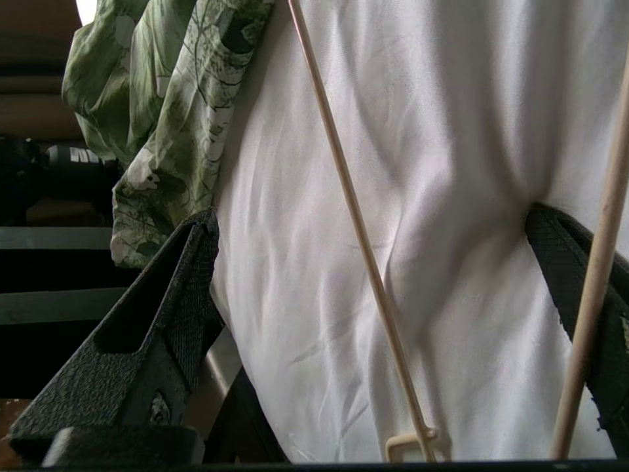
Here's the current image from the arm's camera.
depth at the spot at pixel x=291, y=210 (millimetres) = 216
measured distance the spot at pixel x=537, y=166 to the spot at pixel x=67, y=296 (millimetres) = 430
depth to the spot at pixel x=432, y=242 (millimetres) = 133
